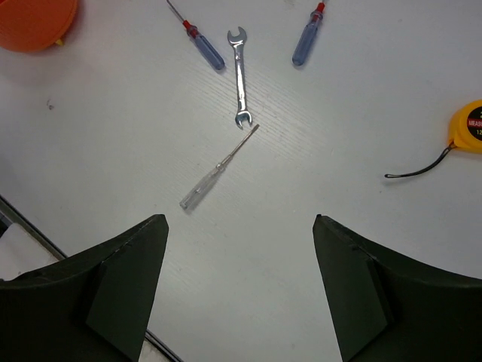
Prompt: If the tape measure at x=471, y=128 and the wrench at x=239, y=79 were swept rightward together in the camera's view, which of the wrench at x=239, y=79 or the tape measure at x=471, y=128 would be at the back, liable to be bumped from behind?
(A) the wrench
(B) the tape measure
Response: (A) the wrench

Prompt: If the photo were cut along a vertical line running between the tape measure at x=471, y=128 and the wrench at x=239, y=79, which piece would hold the tape measure at x=471, y=128, the left or right one?
(A) right
(B) left
Response: (A) right

